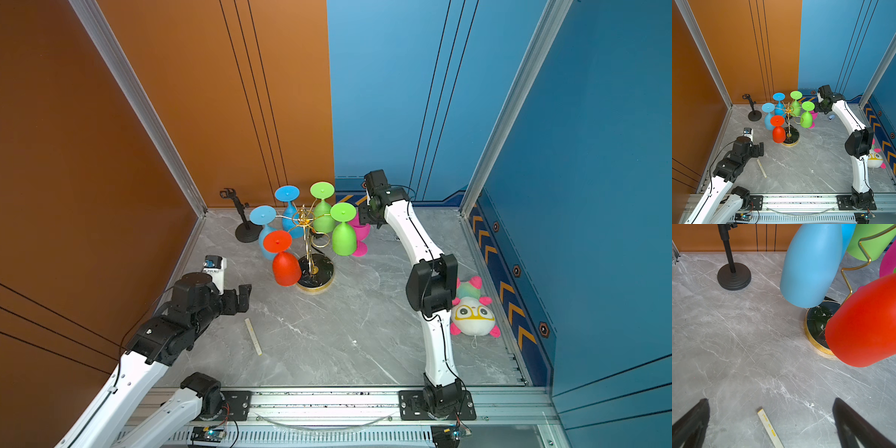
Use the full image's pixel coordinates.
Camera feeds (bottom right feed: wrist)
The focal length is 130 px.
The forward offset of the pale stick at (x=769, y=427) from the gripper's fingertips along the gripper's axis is 8.1 centimetres.
